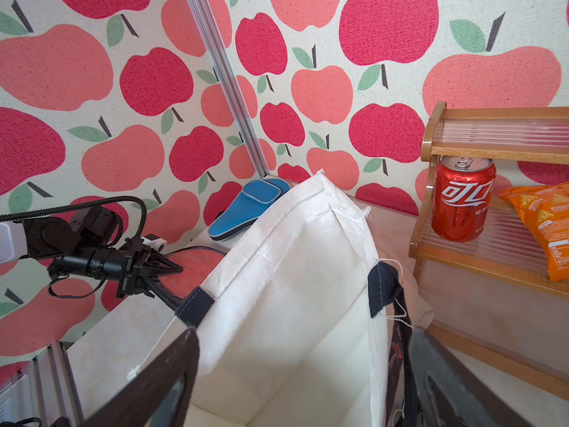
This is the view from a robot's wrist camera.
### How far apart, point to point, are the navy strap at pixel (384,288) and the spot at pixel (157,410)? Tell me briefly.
About 16.9 cm, straight-line.

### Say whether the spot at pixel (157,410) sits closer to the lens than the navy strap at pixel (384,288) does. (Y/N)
Y

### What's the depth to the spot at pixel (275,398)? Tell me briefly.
40.2 cm.

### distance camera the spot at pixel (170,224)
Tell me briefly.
It's about 77.7 cm away.

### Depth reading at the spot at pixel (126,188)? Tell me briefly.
66.6 cm.

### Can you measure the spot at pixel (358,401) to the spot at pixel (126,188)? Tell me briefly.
My estimate is 69.6 cm.

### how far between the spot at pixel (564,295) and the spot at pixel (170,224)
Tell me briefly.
Looks like 85.6 cm.

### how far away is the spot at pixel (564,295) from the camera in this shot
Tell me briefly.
It's 24.8 cm away.

